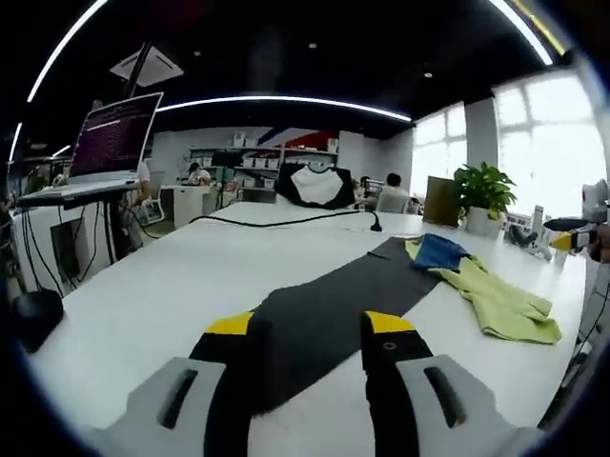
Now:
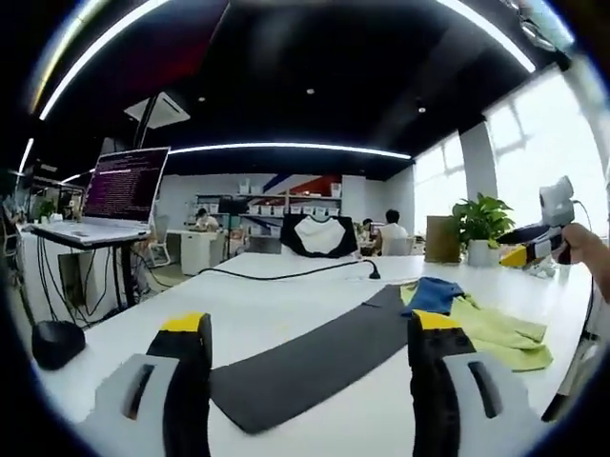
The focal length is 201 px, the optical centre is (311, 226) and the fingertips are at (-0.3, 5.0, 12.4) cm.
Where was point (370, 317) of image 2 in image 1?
[378, 267]
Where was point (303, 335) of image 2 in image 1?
[308, 283]
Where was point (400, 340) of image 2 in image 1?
[415, 294]
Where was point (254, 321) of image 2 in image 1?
[250, 268]
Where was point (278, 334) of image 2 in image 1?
[275, 280]
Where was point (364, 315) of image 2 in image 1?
[372, 265]
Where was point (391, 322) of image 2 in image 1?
[401, 274]
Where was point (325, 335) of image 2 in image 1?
[332, 284]
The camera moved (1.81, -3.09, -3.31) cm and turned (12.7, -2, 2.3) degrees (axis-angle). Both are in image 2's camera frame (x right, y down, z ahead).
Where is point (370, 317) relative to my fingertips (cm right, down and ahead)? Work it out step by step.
In image 1: (378, 267)
Lens distortion: too large to triangulate
Depth by eye: about 30.5 cm
Right of the camera: about 9.9 cm
Down from the camera: about 15.5 cm
Offset = (right, down, depth) - fingertips = (9.9, 15.5, 30.5) - (-0.3, 5.0, 12.4) = (10.2, 10.5, 18.1) cm
Between the fingers? no
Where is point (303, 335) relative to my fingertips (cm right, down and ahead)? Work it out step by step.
In image 1: (308, 283)
Lens distortion: too large to triangulate
Depth by eye: about 24.4 cm
Right of the camera: about -1.1 cm
Down from the camera: about 14.9 cm
Offset = (right, down, depth) - fingertips = (-1.1, 14.9, 24.4) - (-0.3, 5.0, 12.4) = (-0.8, 9.9, 12.0) cm
Between the fingers? no
